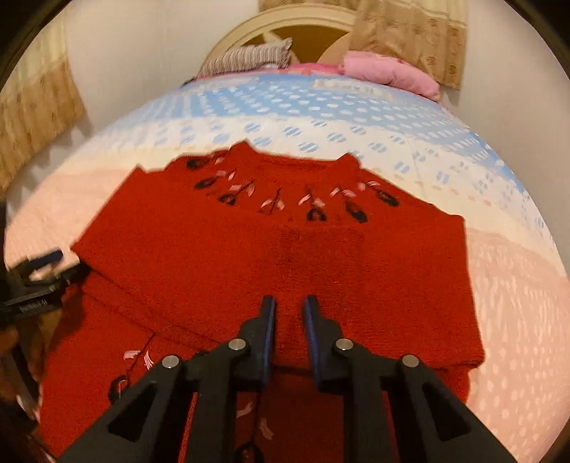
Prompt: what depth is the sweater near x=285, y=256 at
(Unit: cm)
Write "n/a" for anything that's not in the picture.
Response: The scene depth at the sweater near x=285, y=256 is 16.5 cm.

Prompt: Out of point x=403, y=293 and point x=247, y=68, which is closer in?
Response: Point x=403, y=293 and point x=247, y=68 differ in depth, and the closer of them is point x=403, y=293.

